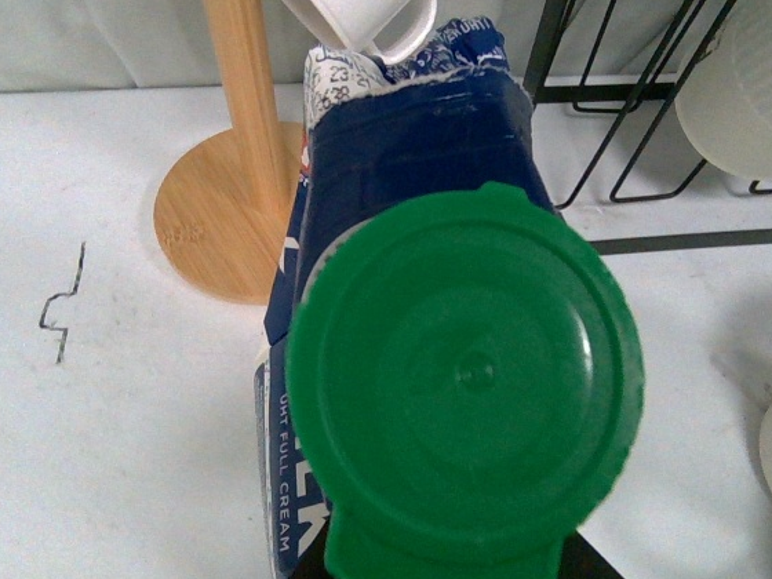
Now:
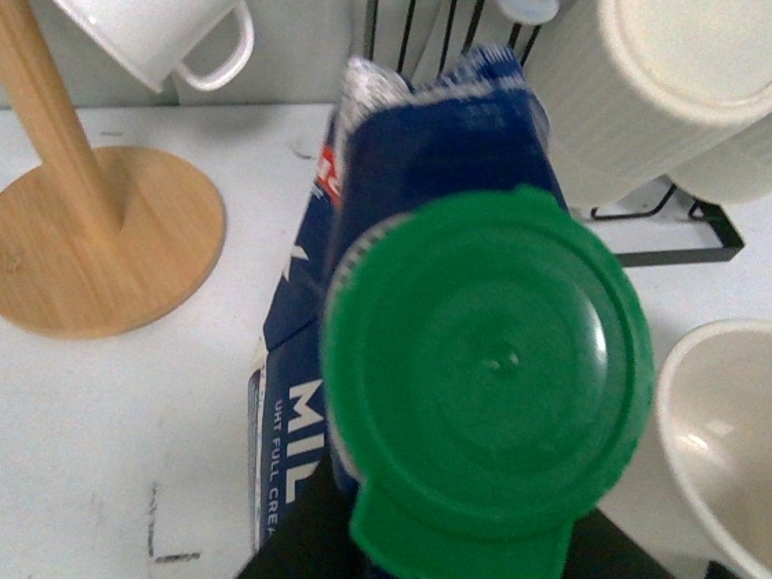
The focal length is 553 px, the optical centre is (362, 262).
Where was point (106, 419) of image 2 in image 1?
hidden
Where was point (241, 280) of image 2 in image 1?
hidden
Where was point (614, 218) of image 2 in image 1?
[770, 191]
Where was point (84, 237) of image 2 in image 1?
[258, 209]
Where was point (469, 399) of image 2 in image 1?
on the gripper
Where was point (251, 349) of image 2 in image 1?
hidden
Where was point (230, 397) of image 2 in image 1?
hidden
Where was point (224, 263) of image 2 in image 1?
hidden
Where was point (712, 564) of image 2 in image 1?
out of view
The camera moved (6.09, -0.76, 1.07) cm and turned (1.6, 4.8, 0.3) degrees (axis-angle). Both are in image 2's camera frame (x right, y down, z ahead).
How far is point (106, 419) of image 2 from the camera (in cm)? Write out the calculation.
Same point in image 1: hidden, so can't triangulate
Depth ≈ 24.0 cm
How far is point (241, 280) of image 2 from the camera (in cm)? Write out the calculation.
Same point in image 1: hidden, so can't triangulate
Depth ≈ 29.0 cm
